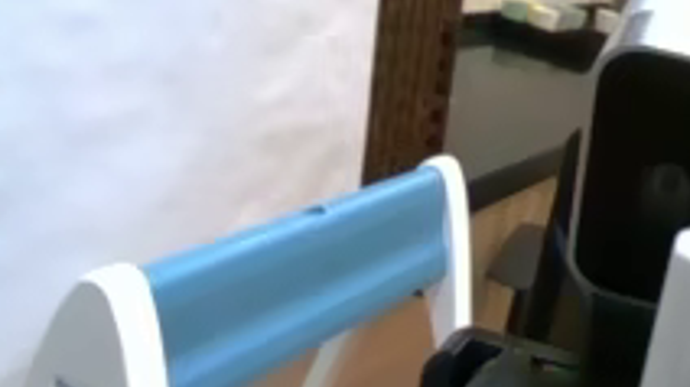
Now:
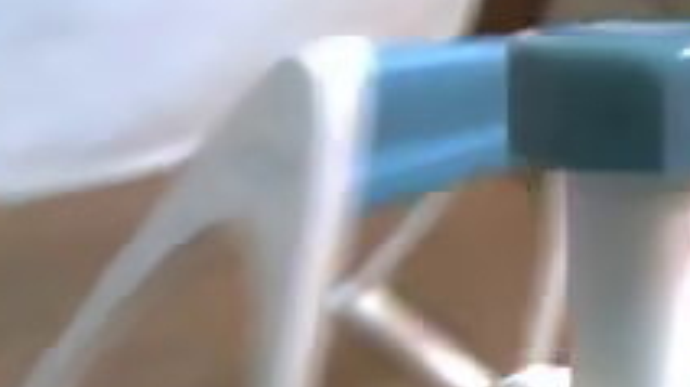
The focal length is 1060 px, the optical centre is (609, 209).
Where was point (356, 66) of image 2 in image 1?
[138, 285]
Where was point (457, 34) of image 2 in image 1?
[357, 173]
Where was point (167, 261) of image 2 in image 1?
out of view
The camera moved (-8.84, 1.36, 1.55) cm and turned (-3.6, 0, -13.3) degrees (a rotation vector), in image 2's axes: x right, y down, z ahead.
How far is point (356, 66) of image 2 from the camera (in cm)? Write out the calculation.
Same point in image 1: (138, 285)
Lens distortion: small
Without the rotation = (138, 285) rotated by (3.6, 0, 13.3) degrees = (141, 108)
Parallax in x = 141 - 356 = -215 px
Pixels from centre = 141 - 609 = -468 px
Depth = (focal length · move right - pixels from centre · move ahead) / parallax = (1060 · (-8.84) - (-468) · 1.55) / (-215) = (-9370.4 - (-725.4)) / (-215) = -8645 / (-215) = 40.2 cm
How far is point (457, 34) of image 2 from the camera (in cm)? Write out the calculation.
Same point in image 1: (357, 173)
Lens distortion: small
Without the rotation = (357, 173) rotated by (3.6, 0, 13.3) degrees = (378, 49)
Parallax in x = 378 - 457 = -79 px
Pixels from centre = 378 - 609 = -231 px
Depth = (focal length · move right - pixels from centre · move ahead) / parallax = (1060 · (-8.84) - (-231) · 1.55) / (-79) = (-9370.4 - (-358.05)) / (-79) = -9012.35 / (-79) = 114.1 cm
